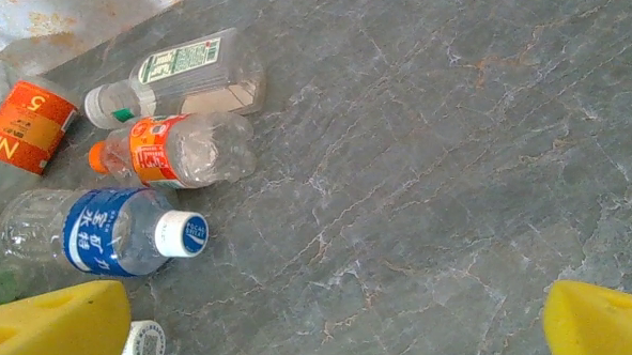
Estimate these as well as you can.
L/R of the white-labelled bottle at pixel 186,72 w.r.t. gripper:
Left
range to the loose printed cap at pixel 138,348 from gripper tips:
21 cm
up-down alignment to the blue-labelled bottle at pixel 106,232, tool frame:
Down 10 cm
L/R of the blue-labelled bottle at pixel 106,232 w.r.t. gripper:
Left
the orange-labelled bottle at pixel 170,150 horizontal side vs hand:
Left
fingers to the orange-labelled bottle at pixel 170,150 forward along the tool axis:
20 cm
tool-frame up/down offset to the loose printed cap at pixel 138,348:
Down 14 cm
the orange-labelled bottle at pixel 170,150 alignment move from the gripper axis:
Left 12 cm; down 6 cm
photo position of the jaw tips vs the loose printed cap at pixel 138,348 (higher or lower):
Higher
